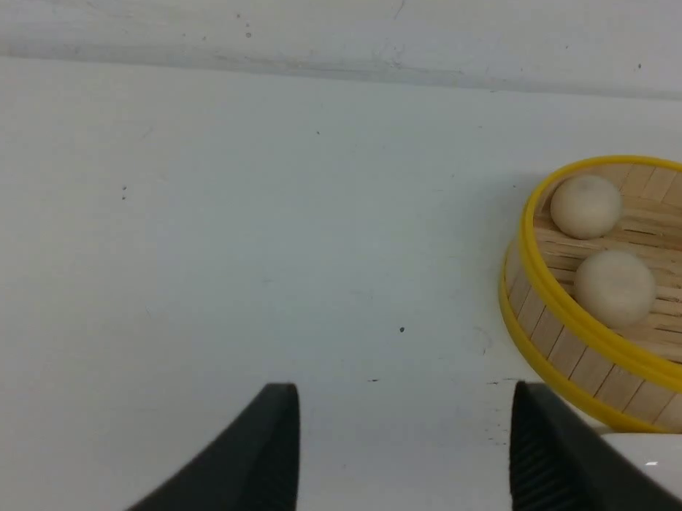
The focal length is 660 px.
<question>Is the off-white bun at x=588, y=198's width bigger than 9 centimetres? Return a boolean.</question>
<answer>false</answer>
